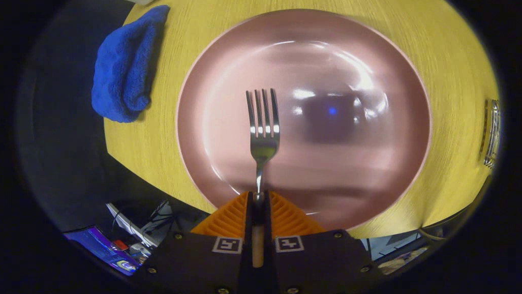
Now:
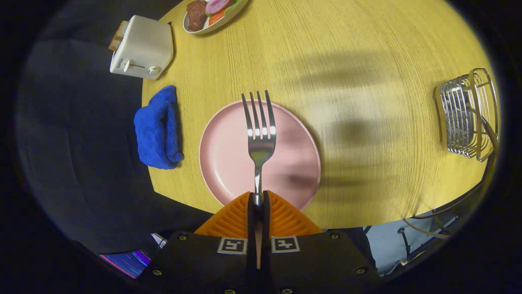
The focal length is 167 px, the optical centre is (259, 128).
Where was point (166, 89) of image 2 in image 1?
[156, 8]
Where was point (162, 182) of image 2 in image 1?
[116, 143]
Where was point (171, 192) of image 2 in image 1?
[126, 159]
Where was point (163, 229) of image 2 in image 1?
[120, 199]
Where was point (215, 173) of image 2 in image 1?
[201, 137]
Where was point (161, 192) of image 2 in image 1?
[115, 155]
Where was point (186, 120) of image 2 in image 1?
[170, 47]
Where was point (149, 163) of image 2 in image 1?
[100, 111]
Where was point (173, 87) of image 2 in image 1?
[166, 7]
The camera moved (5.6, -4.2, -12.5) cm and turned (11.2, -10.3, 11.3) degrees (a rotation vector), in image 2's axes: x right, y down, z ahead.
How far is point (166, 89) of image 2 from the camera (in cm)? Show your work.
Same point in image 1: (156, 8)
Lens distortion: too large to triangulate
Depth by eye ~ 33.9 cm
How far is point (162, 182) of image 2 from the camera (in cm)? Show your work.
Same point in image 1: (116, 143)
Lens distortion: too large to triangulate
Depth by eye ~ 39.8 cm
